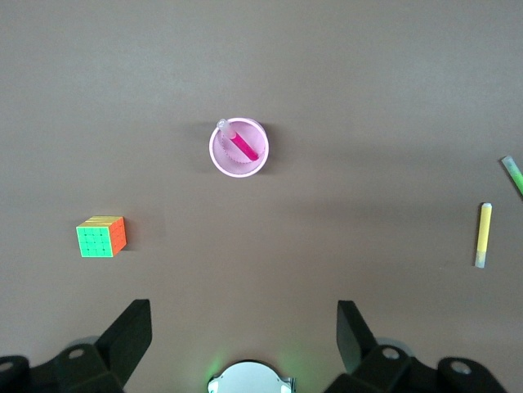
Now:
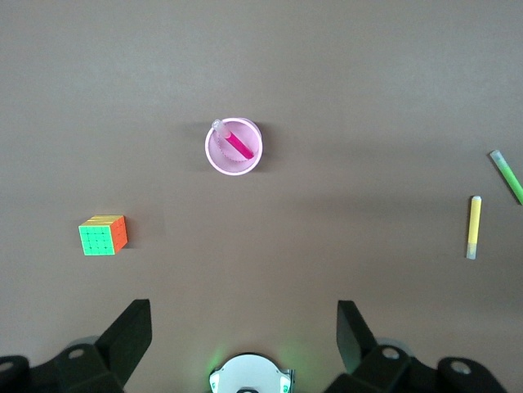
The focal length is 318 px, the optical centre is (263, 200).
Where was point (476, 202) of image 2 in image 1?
[487, 209]
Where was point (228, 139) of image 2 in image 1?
[233, 140]
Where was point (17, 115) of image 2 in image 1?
[15, 111]
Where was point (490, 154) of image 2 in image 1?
[502, 160]
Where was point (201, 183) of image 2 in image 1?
[203, 185]
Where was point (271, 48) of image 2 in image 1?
[279, 47]
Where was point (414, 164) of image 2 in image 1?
[423, 170]
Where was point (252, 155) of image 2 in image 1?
[256, 157]
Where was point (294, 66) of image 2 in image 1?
[302, 66]
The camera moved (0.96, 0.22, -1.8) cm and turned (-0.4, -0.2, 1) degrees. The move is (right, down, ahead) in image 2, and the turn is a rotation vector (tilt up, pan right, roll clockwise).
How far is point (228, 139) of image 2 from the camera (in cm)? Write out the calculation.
In image 1: (233, 140)
Lens distortion: small
Without the rotation = (233, 140) rotated by (0.4, 0.2, -1) degrees = (233, 138)
Shift in x = 233 - 228 = 5 px, too small to triangulate
Depth by eye ≈ 51.7 cm
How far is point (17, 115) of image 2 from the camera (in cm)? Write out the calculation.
In image 1: (15, 111)
Lens distortion: small
Without the rotation = (15, 111) rotated by (0.4, 0.2, -1) degrees = (15, 113)
Shift in x = 15 - 17 = -2 px, too small to triangulate
Depth by eye ≈ 57.9 cm
